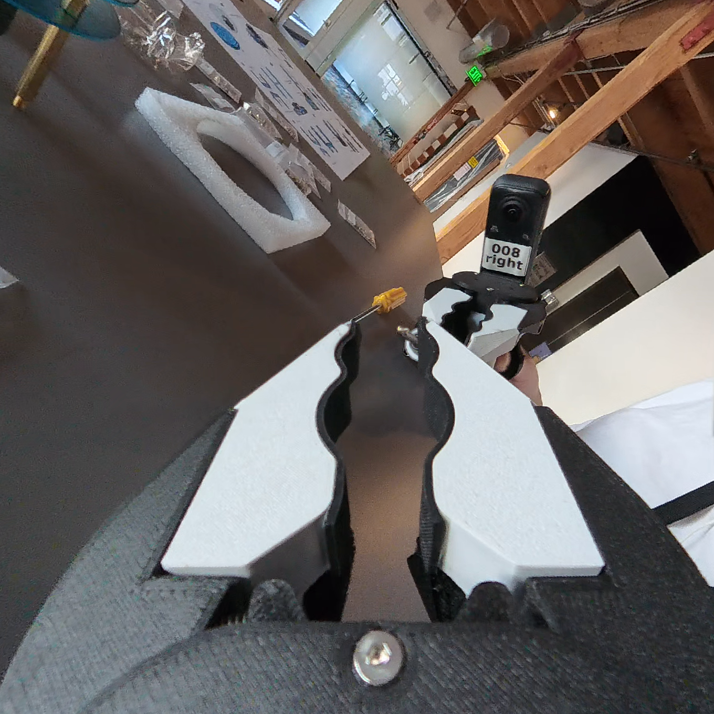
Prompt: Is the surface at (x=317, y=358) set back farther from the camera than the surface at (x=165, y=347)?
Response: nope

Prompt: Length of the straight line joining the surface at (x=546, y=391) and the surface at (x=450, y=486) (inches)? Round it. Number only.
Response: 144

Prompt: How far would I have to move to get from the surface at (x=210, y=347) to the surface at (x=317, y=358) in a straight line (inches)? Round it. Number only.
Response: 4

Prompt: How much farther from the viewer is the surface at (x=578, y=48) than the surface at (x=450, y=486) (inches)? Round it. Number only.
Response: 157

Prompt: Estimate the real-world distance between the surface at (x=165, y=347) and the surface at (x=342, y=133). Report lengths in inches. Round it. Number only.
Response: 30

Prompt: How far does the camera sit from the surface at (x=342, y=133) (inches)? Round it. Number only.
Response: 32

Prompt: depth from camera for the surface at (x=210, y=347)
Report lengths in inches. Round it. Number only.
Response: 8

